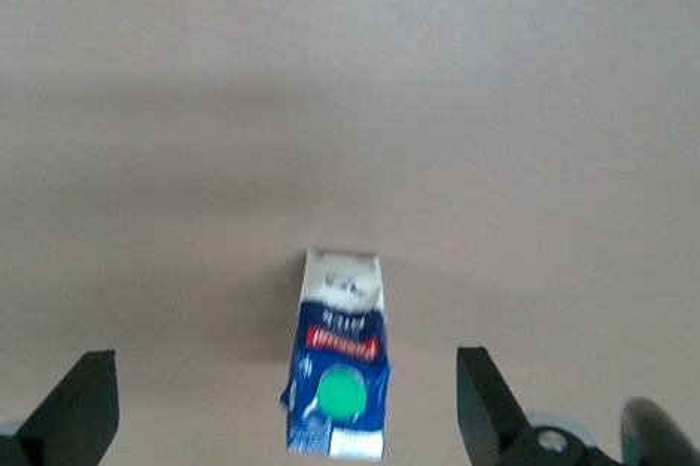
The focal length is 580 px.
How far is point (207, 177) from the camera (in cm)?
58.2
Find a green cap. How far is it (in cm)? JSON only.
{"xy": [343, 398], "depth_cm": 40.6}
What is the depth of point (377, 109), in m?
0.571
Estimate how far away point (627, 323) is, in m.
0.611
